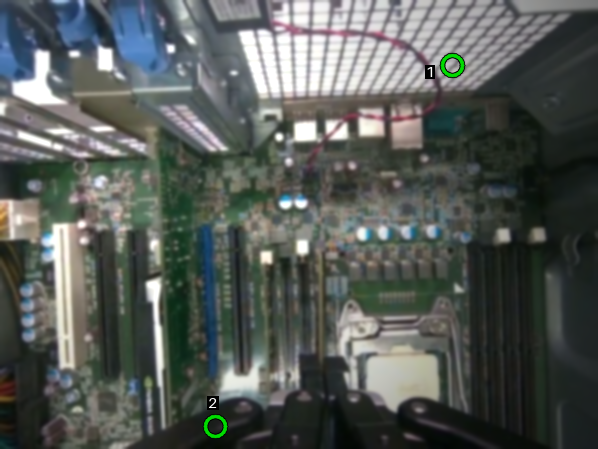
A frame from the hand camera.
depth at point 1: 15.6 cm
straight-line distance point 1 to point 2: 16.1 cm
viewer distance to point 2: 9.2 cm
